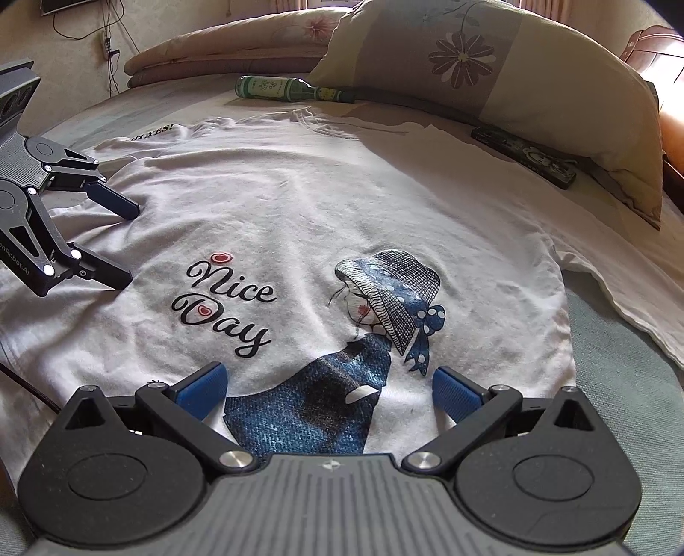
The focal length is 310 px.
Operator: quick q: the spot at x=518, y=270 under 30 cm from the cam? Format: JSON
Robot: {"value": true}
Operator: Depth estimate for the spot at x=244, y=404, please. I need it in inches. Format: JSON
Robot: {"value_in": 5.4}
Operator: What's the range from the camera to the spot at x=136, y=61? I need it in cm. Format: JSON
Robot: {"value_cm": 90.3}
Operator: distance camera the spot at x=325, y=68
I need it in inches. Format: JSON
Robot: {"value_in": 19.4}
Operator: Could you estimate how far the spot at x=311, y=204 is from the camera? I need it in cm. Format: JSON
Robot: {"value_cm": 24.1}
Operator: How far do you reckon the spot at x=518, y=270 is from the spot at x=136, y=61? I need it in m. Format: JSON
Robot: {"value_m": 1.557}
